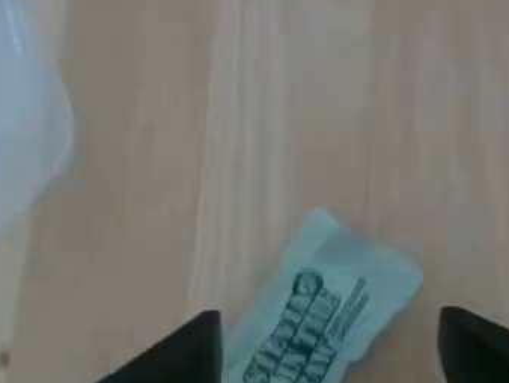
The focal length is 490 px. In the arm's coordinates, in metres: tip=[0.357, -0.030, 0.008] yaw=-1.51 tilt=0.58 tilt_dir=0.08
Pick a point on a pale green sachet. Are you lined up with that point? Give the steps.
Pale green sachet: pixel (347, 281)
Going straight down, the gripper lands at: (323, 327)
Offset right in the image ≈ 0.006 m
Offset up in the image ≈ 0.013 m
Image right, in the arm's axes = (cos(yaw), sin(yaw)) = (cos(-1.51), sin(-1.51)) = (0.061, -0.998)
Image up, in the arm's axes = (-sin(yaw), cos(yaw)) = (0.998, 0.061)
Move = offset right × image right + offset up × image up = 0.006 × (0.061, -0.998) + 0.013 × (0.998, 0.061) = (0.013, -0.005) m
Target = tip + move = (0.357, -0.030) + (0.013, -0.005) = (0.370, -0.035) m
Length of the move = √(0.013² + (-0.005)²) = 0.014 m
Lined up (within 0.02 m)? 0.014 < 0.02, so yes
